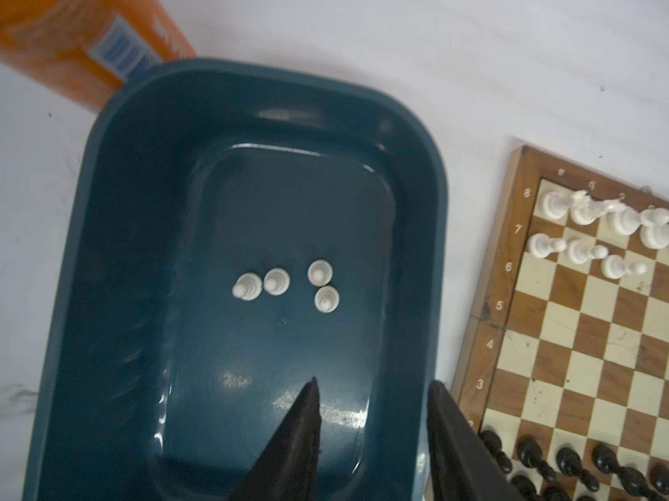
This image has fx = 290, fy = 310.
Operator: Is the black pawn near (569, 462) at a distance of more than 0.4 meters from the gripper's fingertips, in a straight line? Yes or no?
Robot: no
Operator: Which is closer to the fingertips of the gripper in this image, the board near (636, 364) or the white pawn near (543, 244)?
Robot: the white pawn
